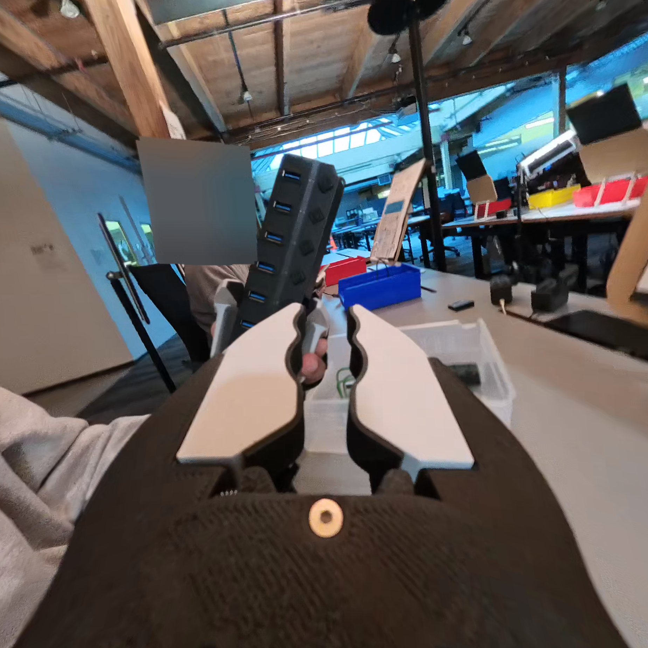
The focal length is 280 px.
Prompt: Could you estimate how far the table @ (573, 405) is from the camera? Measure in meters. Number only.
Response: 0.374

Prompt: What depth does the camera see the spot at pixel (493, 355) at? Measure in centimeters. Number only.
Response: 35.2

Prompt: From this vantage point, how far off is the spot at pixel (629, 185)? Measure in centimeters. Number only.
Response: 145.0

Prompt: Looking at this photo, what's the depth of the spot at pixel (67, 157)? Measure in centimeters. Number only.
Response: 370.8

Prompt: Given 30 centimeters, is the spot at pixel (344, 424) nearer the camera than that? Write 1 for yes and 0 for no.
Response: 0

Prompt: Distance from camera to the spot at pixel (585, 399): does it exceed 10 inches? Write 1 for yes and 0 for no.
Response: 1

